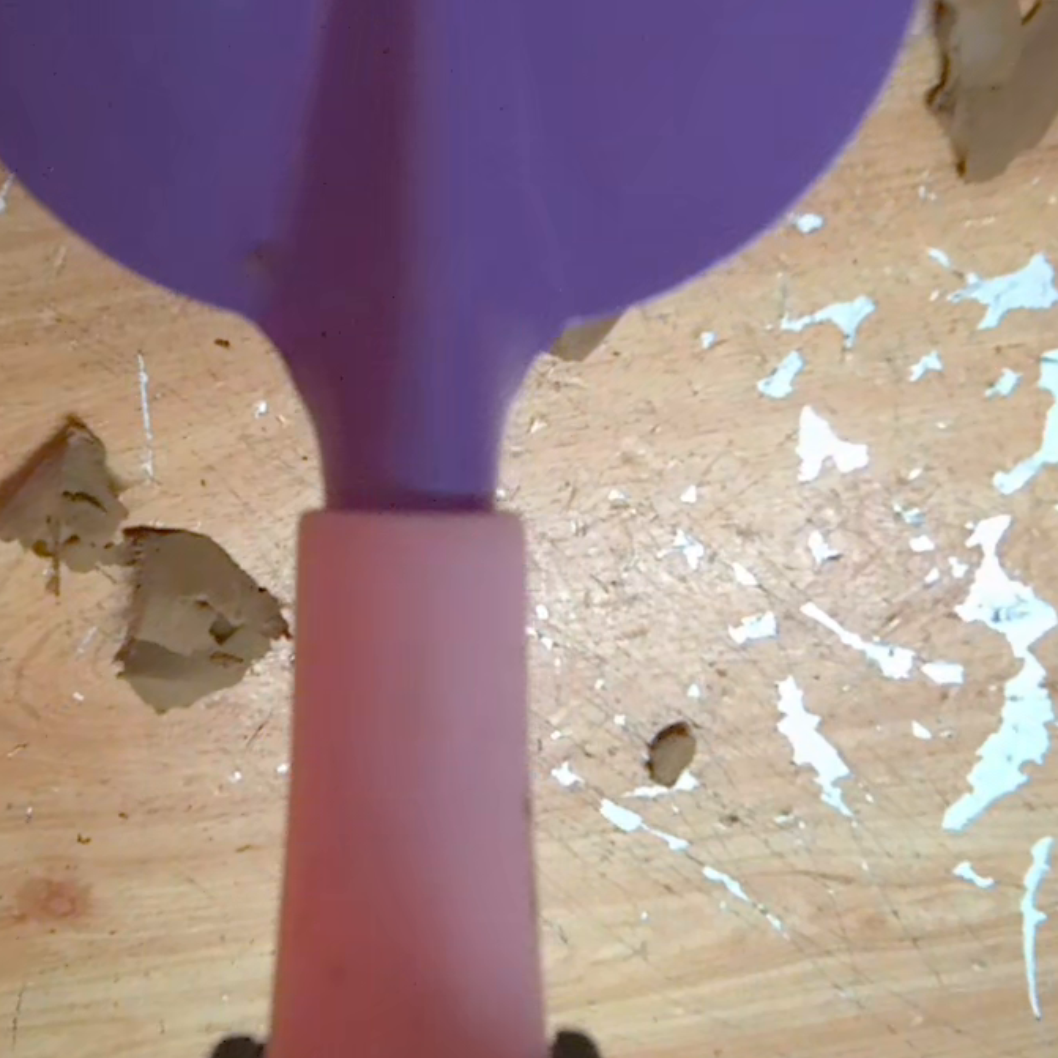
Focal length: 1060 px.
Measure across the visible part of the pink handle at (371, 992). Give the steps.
Physical size ≈ 1.8 cm
Opposite edges: (275, 992), (541, 992)
Size in the image = 541 − 275 = 266 px
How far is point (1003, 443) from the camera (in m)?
0.210
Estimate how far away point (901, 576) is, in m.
0.218
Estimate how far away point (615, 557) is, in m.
0.212
